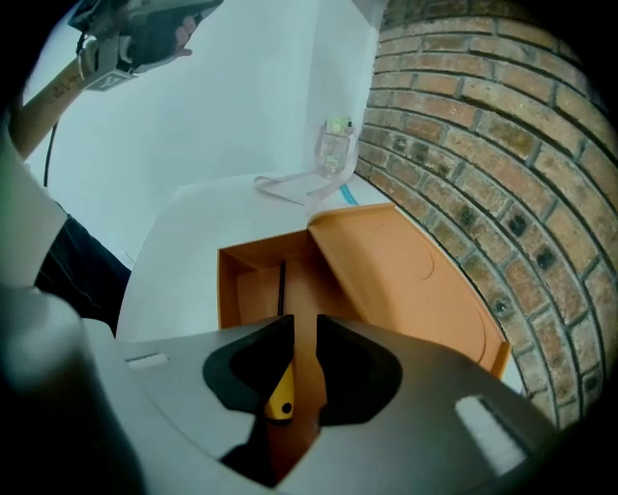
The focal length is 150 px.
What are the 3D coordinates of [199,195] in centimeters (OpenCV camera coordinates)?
(-27.6, -12.2, 31.2)

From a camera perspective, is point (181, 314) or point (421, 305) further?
point (181, 314)

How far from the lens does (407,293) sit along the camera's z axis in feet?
0.352

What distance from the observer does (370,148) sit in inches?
15.81

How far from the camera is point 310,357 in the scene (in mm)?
129

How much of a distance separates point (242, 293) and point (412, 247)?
0.672 feet

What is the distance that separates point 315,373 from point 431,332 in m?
0.116

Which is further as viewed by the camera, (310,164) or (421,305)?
(310,164)

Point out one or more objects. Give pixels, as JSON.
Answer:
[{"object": "screwdriver", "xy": [282, 387]}]

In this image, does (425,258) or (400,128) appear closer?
(425,258)

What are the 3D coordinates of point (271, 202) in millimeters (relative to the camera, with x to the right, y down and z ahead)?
(-79, -90, 308)

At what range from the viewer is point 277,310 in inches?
6.19

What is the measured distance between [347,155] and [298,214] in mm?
253

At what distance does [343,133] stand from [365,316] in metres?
0.419

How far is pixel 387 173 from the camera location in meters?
0.366

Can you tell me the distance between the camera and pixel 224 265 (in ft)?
0.471

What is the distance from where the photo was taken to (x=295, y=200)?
31.8 cm

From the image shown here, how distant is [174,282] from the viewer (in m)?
0.159
